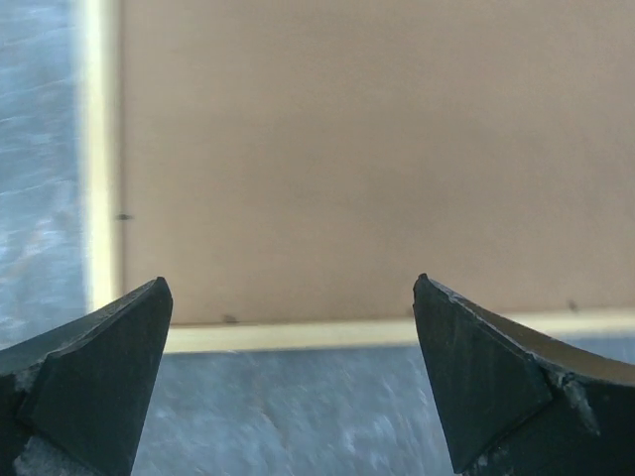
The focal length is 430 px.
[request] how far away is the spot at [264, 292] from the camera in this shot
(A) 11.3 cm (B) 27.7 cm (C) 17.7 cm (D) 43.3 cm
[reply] B
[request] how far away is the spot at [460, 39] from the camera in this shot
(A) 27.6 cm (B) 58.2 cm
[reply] A
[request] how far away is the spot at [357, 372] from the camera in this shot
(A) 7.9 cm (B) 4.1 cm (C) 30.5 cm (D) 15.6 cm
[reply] C
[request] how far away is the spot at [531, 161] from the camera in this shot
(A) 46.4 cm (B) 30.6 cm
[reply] B
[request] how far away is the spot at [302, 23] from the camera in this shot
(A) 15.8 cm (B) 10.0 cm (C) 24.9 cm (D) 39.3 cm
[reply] C
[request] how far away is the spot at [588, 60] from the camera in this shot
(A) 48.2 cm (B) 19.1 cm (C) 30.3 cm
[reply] C
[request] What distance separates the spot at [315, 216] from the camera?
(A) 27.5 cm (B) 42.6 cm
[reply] A
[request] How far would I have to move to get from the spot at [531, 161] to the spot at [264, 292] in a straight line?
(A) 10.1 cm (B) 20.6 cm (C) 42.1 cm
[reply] B
